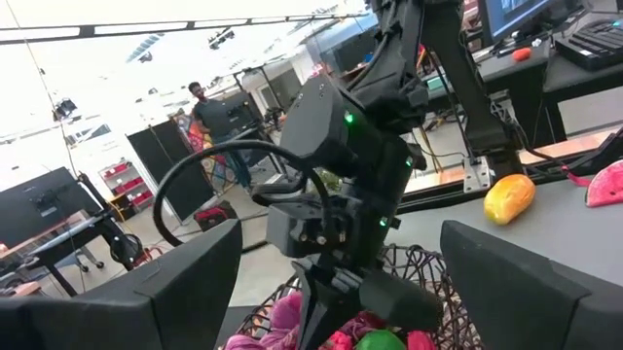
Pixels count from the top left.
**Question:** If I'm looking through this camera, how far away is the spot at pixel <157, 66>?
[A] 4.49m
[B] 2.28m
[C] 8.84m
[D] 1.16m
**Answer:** A

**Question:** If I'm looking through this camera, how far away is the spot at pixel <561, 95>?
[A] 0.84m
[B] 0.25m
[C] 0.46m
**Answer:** A

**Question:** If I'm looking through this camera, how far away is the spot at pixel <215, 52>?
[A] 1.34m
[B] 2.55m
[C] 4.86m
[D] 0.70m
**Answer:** C

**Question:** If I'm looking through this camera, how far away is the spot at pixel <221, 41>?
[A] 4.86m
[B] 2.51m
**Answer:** A

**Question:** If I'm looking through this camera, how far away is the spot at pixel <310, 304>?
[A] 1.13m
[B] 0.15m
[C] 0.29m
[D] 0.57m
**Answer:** C

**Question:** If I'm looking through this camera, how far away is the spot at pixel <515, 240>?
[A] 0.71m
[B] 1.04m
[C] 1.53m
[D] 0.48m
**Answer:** D

